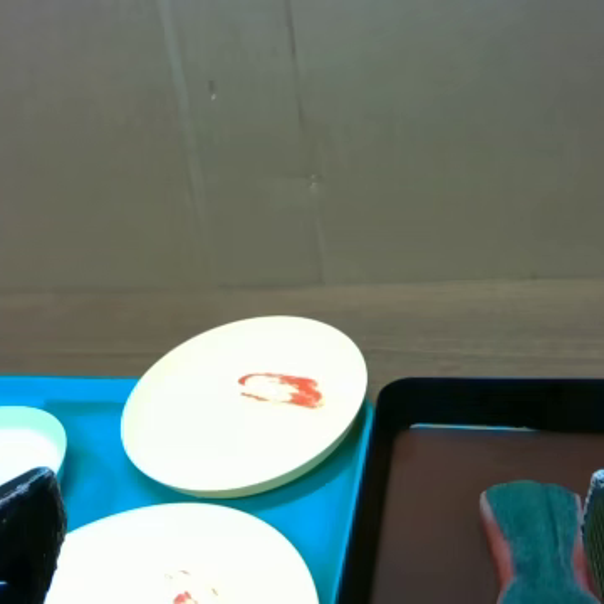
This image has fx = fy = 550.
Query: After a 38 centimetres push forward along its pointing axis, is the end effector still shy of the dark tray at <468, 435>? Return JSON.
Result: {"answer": false}
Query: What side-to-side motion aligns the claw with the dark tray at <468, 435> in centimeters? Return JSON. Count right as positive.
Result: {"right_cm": 10.1}
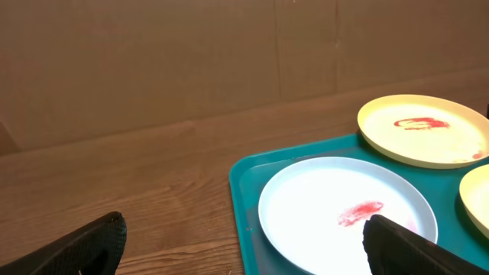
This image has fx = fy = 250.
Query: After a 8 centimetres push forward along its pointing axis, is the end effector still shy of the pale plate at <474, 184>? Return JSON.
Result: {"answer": true}
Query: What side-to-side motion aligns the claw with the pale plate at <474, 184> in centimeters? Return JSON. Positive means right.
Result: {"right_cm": 27.0}
